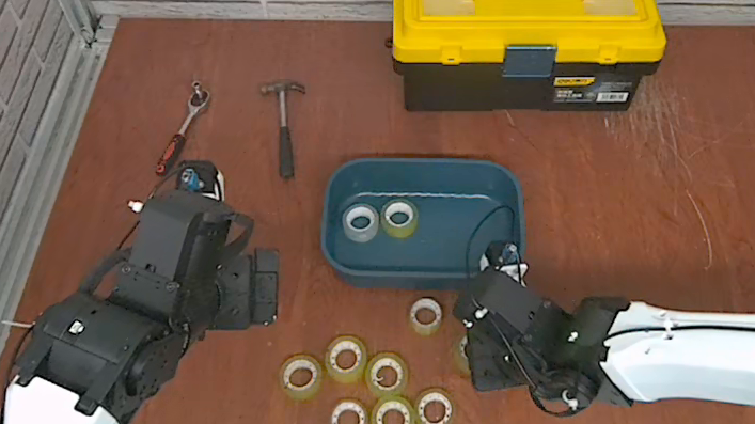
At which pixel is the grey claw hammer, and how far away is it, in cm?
(283, 90), 114.0 cm
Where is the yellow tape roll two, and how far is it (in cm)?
(299, 376), 87.4 cm
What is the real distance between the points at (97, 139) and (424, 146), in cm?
45.9
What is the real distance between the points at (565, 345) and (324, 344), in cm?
35.0
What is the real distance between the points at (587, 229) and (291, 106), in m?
0.455
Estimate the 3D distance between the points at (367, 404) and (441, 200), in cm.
28.2
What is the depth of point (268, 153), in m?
1.072
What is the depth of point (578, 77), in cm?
105.6
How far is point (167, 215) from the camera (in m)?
0.556
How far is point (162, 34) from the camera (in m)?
1.217
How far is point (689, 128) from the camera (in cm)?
110.9
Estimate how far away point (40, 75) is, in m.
1.140
